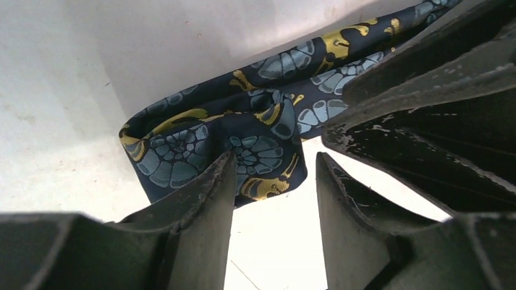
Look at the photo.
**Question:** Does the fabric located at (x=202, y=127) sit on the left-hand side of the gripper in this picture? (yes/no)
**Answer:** yes

